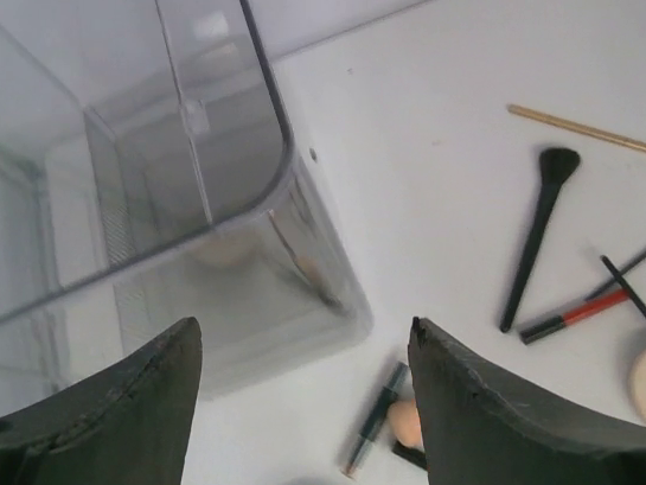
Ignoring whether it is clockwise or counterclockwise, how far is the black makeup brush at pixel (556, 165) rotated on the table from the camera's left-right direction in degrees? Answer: Roughly 72 degrees
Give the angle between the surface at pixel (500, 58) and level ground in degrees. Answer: Roughly 0 degrees
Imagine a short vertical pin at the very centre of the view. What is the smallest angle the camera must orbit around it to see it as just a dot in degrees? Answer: Roughly 22 degrees
